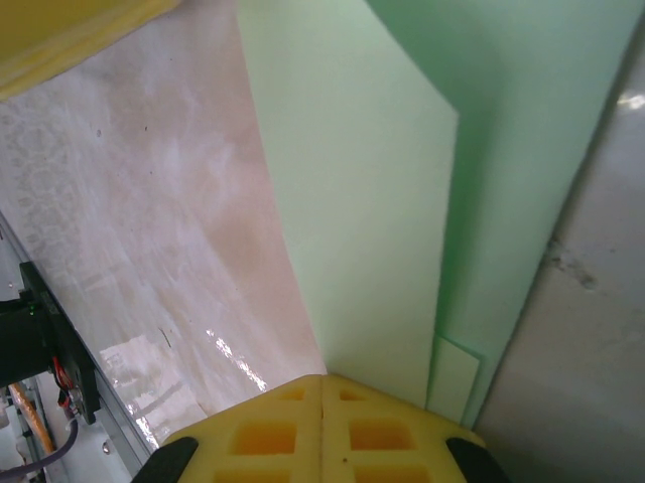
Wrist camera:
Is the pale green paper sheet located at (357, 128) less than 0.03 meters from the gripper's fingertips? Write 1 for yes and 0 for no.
0
